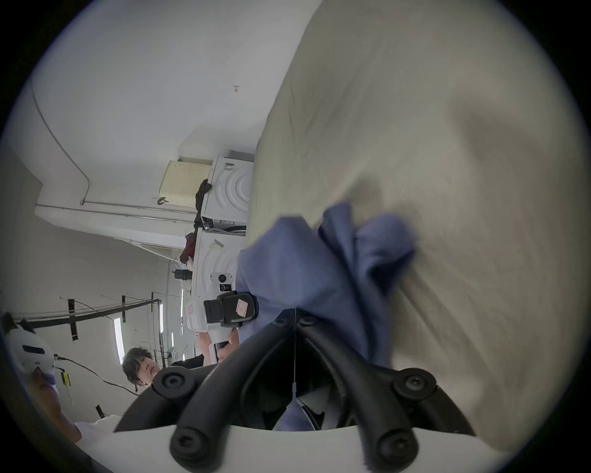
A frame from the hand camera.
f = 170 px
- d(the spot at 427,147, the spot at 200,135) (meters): 1.608
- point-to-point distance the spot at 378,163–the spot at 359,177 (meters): 0.022
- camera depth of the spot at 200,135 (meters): 1.165
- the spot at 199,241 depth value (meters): 1.064
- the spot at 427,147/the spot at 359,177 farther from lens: spot at 359,177
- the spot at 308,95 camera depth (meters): 0.260
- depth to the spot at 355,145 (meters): 0.135
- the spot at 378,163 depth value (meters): 0.110
